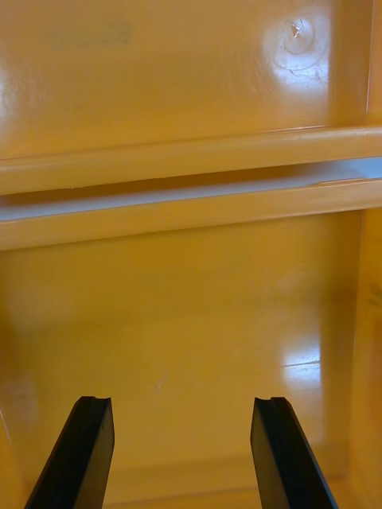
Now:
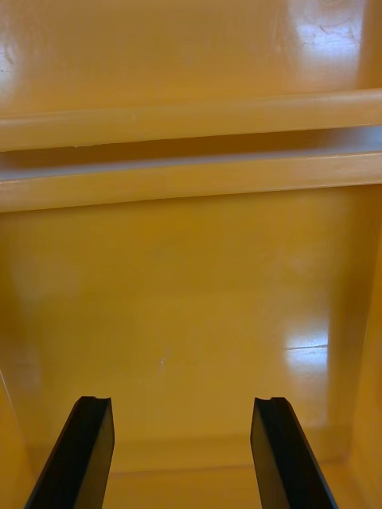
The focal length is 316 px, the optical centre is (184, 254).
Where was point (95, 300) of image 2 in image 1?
[91, 328]
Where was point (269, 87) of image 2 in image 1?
[248, 123]
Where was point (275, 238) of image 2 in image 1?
[262, 261]
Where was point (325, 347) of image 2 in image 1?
[317, 362]
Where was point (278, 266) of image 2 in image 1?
[267, 287]
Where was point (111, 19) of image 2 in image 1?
[100, 69]
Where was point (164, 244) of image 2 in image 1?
[157, 271]
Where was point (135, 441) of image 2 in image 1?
[136, 468]
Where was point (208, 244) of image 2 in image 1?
[198, 269]
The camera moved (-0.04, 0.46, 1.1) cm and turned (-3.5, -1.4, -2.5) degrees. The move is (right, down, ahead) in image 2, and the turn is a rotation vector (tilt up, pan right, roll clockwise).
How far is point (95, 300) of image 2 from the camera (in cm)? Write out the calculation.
Match in image 1: (91, 328)
Lens distortion: small
With the camera's turn undone = (91, 328) rotated by (3.5, 1.4, 2.5) degrees = (98, 304)
Parallax in y = 304 - 300 = 4 px, too small to triangulate
Estimated depth ≈ 23.8 cm
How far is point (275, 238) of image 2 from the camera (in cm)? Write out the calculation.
Match in image 1: (262, 261)
Lens distortion: small
With the camera's turn undone = (262, 261) rotated by (3.5, 1.4, 2.5) degrees = (270, 245)
Parallax in y = 245 - 238 = 7 px, too small to triangulate
Estimated depth ≈ 22.4 cm
